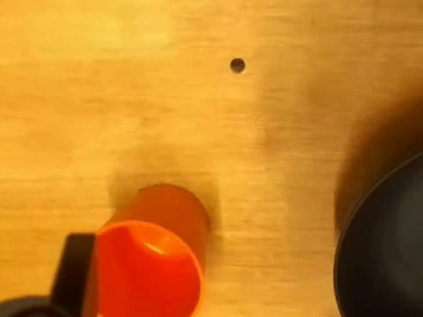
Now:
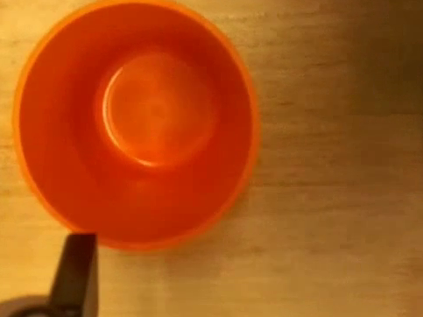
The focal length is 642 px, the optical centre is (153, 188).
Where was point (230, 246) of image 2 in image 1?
[214, 298]
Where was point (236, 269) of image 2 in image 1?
[218, 311]
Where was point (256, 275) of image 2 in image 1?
[230, 315]
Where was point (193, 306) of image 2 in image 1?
out of view
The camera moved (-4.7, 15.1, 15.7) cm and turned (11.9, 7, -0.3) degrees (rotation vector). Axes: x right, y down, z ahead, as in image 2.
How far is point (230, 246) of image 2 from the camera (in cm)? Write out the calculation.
Match in image 1: (214, 298)
Lens distortion: small
Without the rotation = (214, 298) rotated by (-11.9, -7, 0.3) degrees = (135, 442)
Disparity in y = 442 − 246 = 196 px
Pixels from centre = 442 − 188 = 254 px
Depth = (focal length × move down − pixels from centre × move ahead) / disparity = (642 × 15.1 − 254 × 15.7) / 196 = (9694.2 − 3987.8) / 196 = 5706.4 / 196 = 29.1 cm
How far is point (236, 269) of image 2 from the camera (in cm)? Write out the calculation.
Match in image 1: (218, 311)
Lens distortion: small
Without the rotation = (218, 311) rotated by (-11.9, -7, 0.3) degrees = (140, 456)
Disparity in y = 456 − 269 = 187 px
Pixels from centre = 456 − 188 = 268 px
Depth = (focal length × move down − pixels from centre × move ahead) / disparity = (642 × 15.1 − 268 × 15.7) / 187 = (9694.2 − 4207.6) / 187 = 5486.6 / 187 = 29.3 cm
